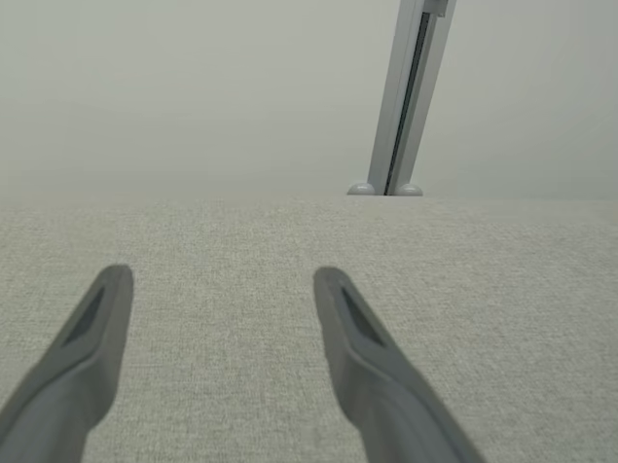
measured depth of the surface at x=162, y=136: 65 cm
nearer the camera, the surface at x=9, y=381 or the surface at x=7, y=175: The surface at x=9, y=381
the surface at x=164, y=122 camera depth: 64 cm
